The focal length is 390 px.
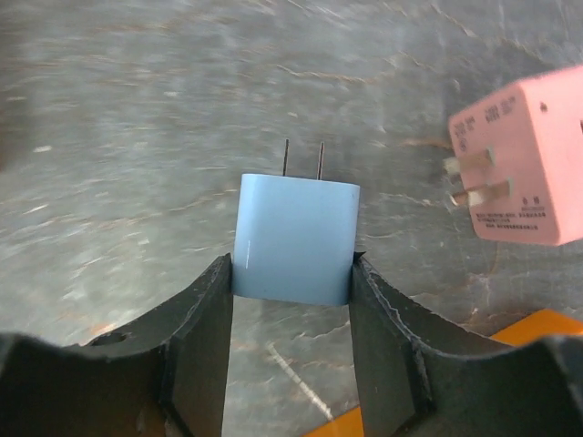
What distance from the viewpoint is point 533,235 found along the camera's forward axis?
5.82 inches

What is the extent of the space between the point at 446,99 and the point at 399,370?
15.9 cm

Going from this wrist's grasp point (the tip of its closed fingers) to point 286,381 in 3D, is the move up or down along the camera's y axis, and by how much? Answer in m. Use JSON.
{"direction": "down", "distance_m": 0.060}

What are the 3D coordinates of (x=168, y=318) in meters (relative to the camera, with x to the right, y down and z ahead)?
(-0.028, 0.022, 0.088)

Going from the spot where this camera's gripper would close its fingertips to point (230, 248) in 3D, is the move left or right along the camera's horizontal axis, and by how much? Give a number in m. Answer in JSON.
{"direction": "left", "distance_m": 0.029}

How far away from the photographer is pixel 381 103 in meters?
0.19

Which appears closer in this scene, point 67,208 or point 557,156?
point 557,156

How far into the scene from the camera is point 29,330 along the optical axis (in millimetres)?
181

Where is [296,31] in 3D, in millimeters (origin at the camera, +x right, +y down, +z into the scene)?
(2, -90, 188)

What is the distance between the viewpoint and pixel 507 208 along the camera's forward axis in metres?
0.16

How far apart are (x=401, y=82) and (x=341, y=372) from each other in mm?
143

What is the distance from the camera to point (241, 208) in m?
0.13

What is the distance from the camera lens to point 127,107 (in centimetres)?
18.4

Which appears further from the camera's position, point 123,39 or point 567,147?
point 123,39

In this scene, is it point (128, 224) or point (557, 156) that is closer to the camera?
point (557, 156)

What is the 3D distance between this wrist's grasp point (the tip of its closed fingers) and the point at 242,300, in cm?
4.8

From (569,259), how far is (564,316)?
0.098 ft

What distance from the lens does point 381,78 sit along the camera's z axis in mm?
190

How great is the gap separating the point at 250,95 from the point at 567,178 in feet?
0.44

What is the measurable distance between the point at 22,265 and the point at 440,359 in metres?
0.19

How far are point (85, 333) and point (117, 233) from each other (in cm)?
4.9

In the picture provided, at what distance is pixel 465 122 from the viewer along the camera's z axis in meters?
0.17

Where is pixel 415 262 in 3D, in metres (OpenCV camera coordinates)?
(0.060, 0.021, 0.190)

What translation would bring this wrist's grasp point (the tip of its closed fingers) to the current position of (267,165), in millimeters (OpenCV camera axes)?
(-12, -42, 37)

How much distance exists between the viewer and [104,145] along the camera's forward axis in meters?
0.18
